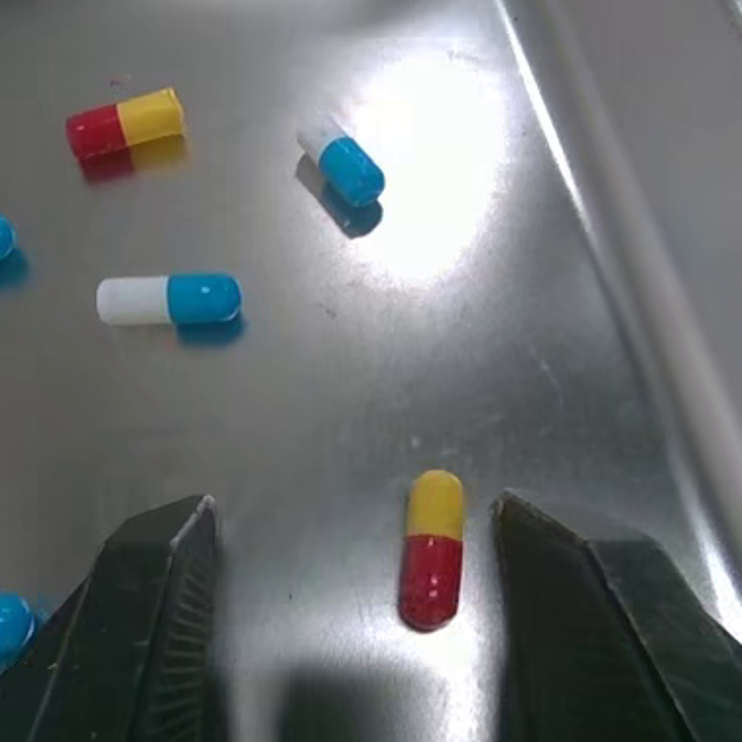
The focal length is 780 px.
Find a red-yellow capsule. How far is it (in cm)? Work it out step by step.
Location: (435, 500)
Edges: (426, 630), (441, 472)
Apparent size = √((441 - 426)² + (630 - 472)²) = 159 px
Actual size ≈ 2.1 cm
Distance from the camera = focal length × actual size / apparent size = 780 × 2.1 / 159 = 10.3 cm
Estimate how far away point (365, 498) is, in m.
0.105
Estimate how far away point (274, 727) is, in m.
0.094
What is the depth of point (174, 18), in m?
0.151
